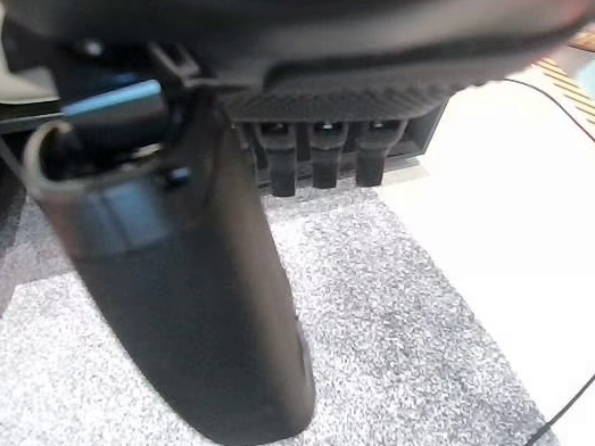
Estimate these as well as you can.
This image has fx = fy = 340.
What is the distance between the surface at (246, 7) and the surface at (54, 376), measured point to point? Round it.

Around 49 centimeters.

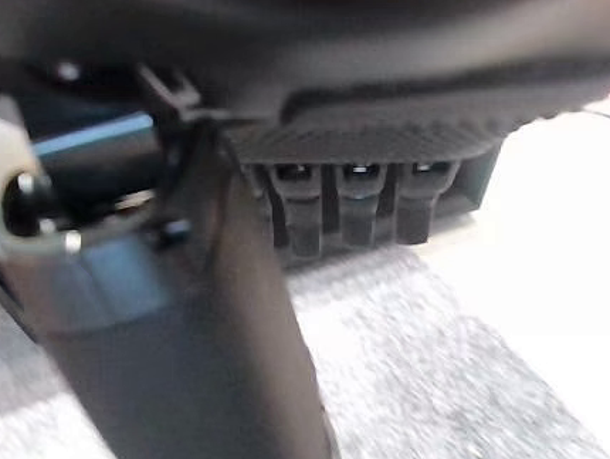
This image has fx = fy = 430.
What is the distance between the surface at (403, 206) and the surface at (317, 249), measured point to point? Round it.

Around 4 centimeters.

